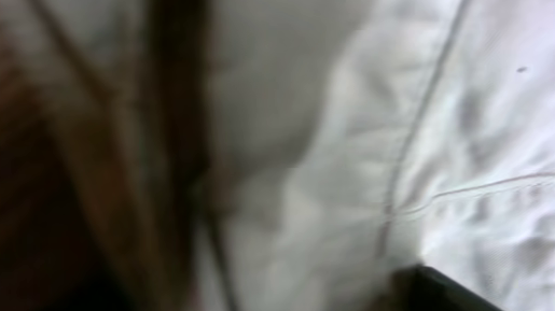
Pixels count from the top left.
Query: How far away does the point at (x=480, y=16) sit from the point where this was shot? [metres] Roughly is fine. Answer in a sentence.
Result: I'd estimate 0.10 meters.
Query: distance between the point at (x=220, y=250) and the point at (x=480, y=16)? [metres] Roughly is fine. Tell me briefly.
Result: Estimated: 0.09 meters.
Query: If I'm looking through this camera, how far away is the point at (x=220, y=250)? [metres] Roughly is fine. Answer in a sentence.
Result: Its depth is about 0.09 meters.
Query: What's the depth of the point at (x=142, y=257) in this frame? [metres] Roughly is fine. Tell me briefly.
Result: Around 0.09 meters.
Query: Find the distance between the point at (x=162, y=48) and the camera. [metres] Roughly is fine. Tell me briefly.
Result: Around 0.08 meters.
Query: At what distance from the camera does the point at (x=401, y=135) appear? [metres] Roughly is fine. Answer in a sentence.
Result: The camera is 0.09 meters from the point at (x=401, y=135).
